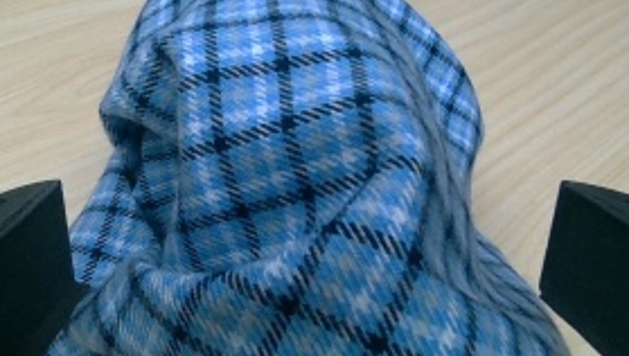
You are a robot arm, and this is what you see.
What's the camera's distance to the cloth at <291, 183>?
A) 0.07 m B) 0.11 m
A
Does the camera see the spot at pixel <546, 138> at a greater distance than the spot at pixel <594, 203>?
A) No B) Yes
B
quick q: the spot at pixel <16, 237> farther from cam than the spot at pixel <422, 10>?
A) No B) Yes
A
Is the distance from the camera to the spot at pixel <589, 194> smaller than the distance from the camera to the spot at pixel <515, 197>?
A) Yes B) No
A
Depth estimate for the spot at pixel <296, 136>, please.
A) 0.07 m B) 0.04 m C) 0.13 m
A
